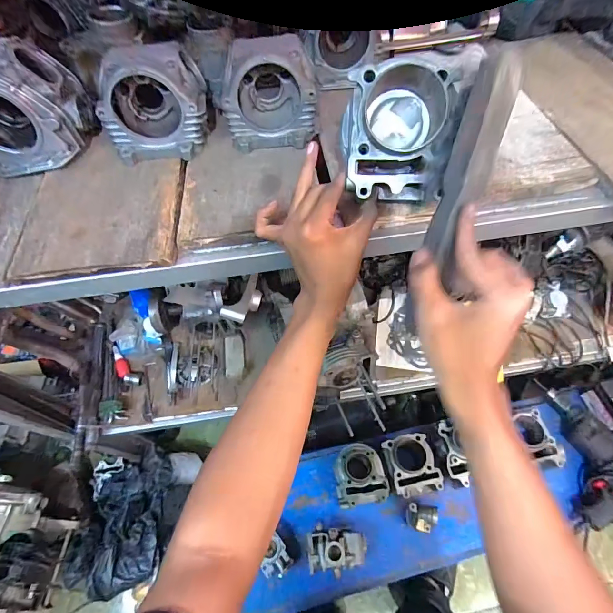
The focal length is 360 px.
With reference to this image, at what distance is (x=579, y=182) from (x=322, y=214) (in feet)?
1.042

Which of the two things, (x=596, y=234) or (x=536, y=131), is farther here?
(x=596, y=234)

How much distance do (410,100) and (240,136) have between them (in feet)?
0.723

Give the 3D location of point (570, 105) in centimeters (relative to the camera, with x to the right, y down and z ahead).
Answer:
(37.3, -28.4, 50.5)

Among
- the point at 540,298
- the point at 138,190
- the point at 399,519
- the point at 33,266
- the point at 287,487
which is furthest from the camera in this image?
the point at 540,298

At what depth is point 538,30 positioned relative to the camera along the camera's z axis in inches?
23.79

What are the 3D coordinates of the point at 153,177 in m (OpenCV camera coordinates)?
(-0.190, -0.160, 0.444)

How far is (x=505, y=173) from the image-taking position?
1.394ft

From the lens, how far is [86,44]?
490mm

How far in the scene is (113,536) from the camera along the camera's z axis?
0.969 meters

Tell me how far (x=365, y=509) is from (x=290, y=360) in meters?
0.585

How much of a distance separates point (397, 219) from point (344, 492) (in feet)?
1.916

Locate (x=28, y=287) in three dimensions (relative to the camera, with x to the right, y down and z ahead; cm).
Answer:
(-29.3, -2.0, 37.7)

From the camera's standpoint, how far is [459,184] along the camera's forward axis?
0.291 metres

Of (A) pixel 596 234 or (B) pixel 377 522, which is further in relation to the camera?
(A) pixel 596 234

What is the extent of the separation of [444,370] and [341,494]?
1.896 feet

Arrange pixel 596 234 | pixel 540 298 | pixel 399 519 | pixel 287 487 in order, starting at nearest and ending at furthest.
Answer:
pixel 287 487, pixel 399 519, pixel 540 298, pixel 596 234

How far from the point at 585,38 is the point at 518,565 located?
2.595ft

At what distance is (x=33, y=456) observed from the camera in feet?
4.128

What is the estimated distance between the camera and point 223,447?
0.325 m

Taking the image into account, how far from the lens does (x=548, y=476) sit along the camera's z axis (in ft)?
2.501

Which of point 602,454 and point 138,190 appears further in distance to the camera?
point 602,454

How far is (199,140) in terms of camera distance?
469 mm
